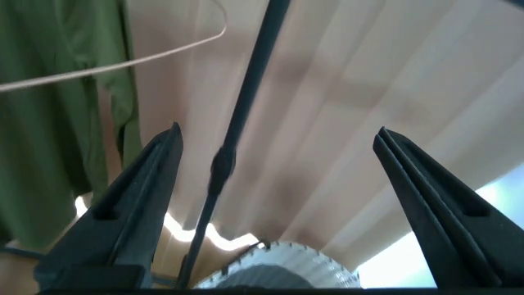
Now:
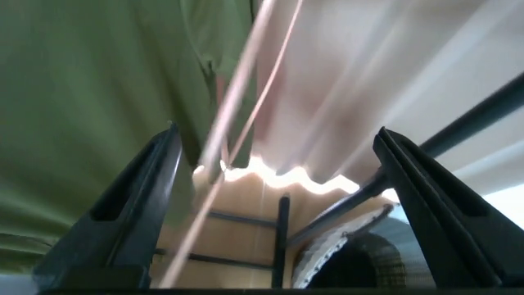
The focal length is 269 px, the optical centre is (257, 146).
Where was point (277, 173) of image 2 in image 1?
[184, 227]
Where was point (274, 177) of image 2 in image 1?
[181, 231]
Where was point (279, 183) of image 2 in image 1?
[185, 238]
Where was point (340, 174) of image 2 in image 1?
[249, 232]
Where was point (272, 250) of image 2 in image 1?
out of view
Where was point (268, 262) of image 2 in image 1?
out of view
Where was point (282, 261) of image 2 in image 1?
out of view
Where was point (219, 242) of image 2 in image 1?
out of view
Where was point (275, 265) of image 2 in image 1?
out of view
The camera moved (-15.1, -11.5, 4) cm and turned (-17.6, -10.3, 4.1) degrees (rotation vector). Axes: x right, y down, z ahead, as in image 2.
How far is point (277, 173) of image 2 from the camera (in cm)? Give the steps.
In image 1: (184, 227)
Lens distortion: small
Corrected for the turn = (184, 227) rotated by (17.6, 10.3, -4.1) degrees = (239, 144)
Parallax in x = 239 - 277 = -38 px
Pixels from centre = 239 - 257 = -18 px
Depth = (focal length * move right - pixels from centre * move ahead) / parallax = (269 * (-15.1) - (-18) * 4) / (-38) = (-4061.9 - (-72)) / (-38) = -3989.9 / (-38) = 105.0 cm
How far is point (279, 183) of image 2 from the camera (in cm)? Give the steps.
In image 1: (185, 238)
Lens distortion: small
Corrected for the turn = (185, 238) rotated by (17.6, 10.3, -4.1) degrees = (241, 153)
Parallax in x = 241 - 279 = -38 px
Pixels from centre = 241 - 257 = -16 px
Depth = (focal length * move right - pixels from centre * move ahead) / parallax = (269 * (-15.1) - (-16) * 4) / (-38) = (-4061.9 - (-64)) / (-38) = -3997.9 / (-38) = 105.2 cm
